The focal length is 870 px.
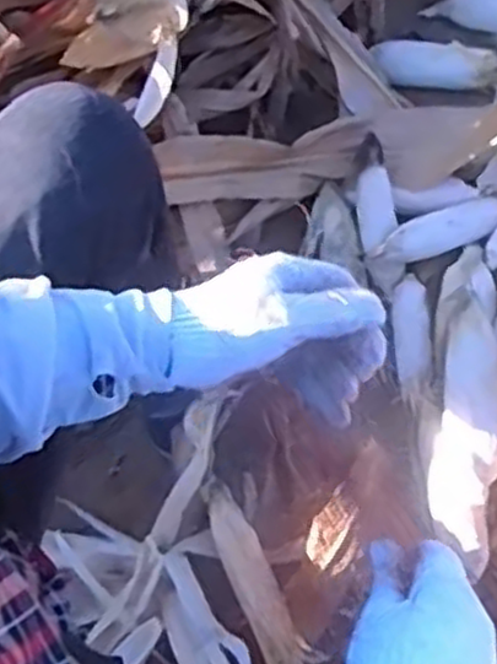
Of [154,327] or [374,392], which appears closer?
[154,327]

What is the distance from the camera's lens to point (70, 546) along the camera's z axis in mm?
915

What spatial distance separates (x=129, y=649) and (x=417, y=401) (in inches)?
15.53

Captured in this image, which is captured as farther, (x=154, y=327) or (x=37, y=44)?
(x=37, y=44)

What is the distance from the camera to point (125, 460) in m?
1.044

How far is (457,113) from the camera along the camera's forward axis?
1090 millimetres

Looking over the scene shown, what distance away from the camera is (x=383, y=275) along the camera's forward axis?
1.043m

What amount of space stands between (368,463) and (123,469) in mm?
321

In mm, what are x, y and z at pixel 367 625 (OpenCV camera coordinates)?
(66, 160, 485)

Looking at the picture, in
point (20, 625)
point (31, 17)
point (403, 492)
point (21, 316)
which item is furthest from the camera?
point (31, 17)

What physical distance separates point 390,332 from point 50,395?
2.000 ft

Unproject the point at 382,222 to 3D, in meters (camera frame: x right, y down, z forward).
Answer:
(0.168, -0.137, 1.080)

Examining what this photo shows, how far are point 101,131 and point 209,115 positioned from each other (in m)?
0.497

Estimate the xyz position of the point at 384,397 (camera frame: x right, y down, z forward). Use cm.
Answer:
(15.8, 7.5, 100.8)

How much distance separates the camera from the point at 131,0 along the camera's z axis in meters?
0.845

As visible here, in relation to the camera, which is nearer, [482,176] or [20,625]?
[20,625]

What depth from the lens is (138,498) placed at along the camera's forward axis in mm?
991

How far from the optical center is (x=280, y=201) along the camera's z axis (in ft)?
3.563

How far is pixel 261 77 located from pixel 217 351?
65.7cm

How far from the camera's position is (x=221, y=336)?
517 mm

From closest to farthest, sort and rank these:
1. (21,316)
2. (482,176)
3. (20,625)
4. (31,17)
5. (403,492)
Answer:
(20,625)
(21,316)
(403,492)
(31,17)
(482,176)

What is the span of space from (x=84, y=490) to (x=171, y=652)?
0.222 meters

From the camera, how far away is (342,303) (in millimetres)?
532
